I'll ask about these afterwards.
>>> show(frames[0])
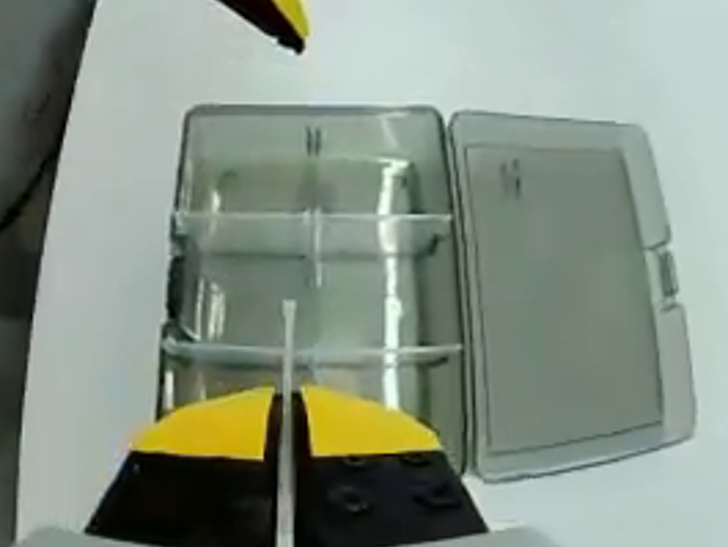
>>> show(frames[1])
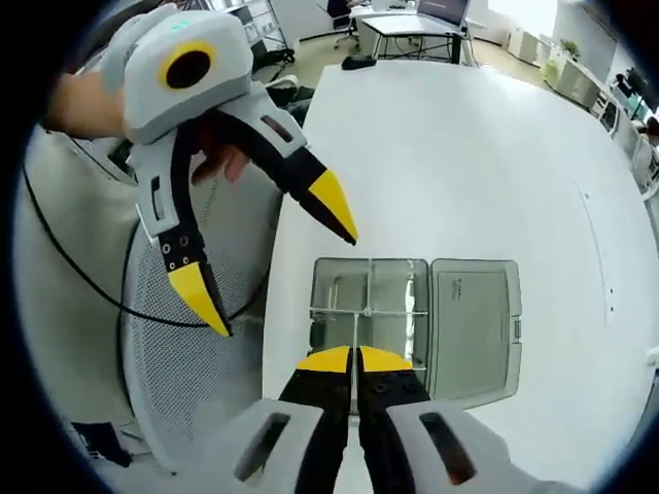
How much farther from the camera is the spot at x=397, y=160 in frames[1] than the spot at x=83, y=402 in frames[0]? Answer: 2.6 inches.
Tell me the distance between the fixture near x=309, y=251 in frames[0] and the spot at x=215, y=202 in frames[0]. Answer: 2.1 inches.
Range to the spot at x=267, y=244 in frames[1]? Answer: 12.5 inches.
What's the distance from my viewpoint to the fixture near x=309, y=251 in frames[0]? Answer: 10.9 inches.
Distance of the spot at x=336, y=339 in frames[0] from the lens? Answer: 10.5 inches.
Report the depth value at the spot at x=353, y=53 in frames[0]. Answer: 12.3 inches.
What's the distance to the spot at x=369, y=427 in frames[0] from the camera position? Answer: 4.1 inches.
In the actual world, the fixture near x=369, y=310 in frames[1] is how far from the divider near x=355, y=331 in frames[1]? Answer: 1.2 inches.
